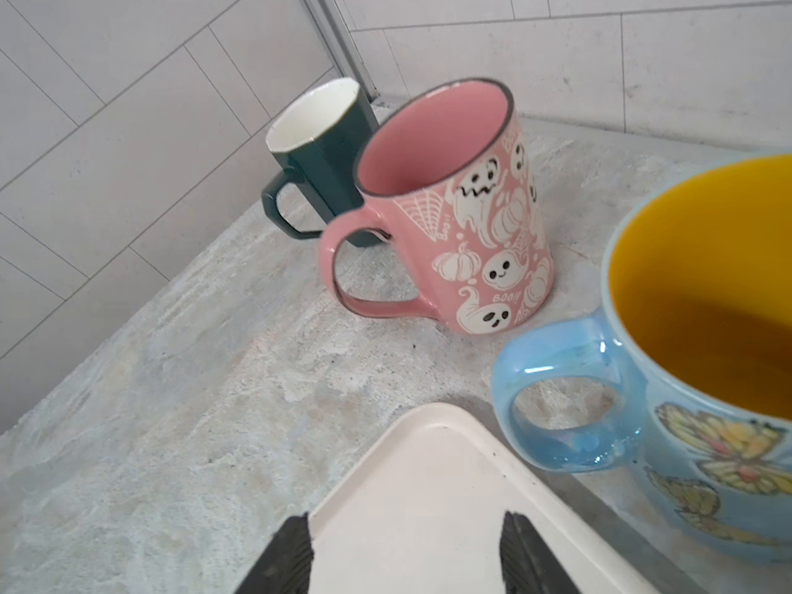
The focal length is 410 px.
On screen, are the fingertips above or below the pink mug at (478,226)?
Below
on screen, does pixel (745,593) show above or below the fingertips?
Below
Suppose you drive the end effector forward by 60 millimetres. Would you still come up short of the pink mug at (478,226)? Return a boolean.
True
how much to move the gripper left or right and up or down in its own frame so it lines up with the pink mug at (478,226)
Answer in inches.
1.5 inches right; 1.1 inches up
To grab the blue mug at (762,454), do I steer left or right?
Right
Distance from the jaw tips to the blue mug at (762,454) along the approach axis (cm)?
0.8 centimetres
